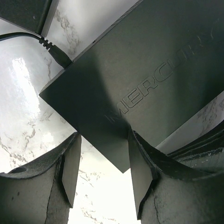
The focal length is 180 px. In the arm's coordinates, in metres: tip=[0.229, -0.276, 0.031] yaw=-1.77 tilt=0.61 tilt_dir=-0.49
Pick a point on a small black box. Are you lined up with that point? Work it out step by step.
Small black box: pixel (14, 12)
Spot straight below the gripper: (103, 135)
Offset right in the image ≈ -0.052 m
Offset up in the image ≈ 0.085 m
Image right, in the arm's axes = (cos(yaw), sin(yaw)) = (cos(-1.77), sin(-1.77)) = (-0.198, -0.980)
Image up, in the arm's axes = (-sin(yaw), cos(yaw)) = (0.980, -0.198)
Move = offset right * image right + offset up * image up = -0.052 * (-0.198, -0.980) + 0.085 * (0.980, -0.198) = (0.094, 0.034) m
Goal = tip + move = (0.229, -0.276) + (0.094, 0.034) = (0.323, -0.242) m
Distance to move = sqrt(0.094^2 + 0.034^2) = 0.100 m
Lined up (within 0.02 m)? 0.100 >= 0.02, so no
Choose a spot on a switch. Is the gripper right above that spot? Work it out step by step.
Switch: pixel (163, 56)
Spot straight below the gripper: (103, 135)
Offset right in the image ≈ 0.045 m
Offset up in the image ≈ 0.062 m
Image right, in the arm's axes = (cos(yaw), sin(yaw)) = (cos(-1.77), sin(-1.77)) = (-0.198, -0.980)
Image up, in the arm's axes = (-sin(yaw), cos(yaw)) = (0.980, -0.198)
Move = offset right * image right + offset up * image up = 0.045 * (-0.198, -0.980) + 0.062 * (0.980, -0.198) = (0.052, -0.056) m
Goal = tip + move = (0.229, -0.276) + (0.052, -0.056) = (0.281, -0.332) m
Distance to move = sqrt(0.052^2 + (-0.056)^2) = 0.076 m
Lined up (within 0.02 m)? 0.076 >= 0.02, so no
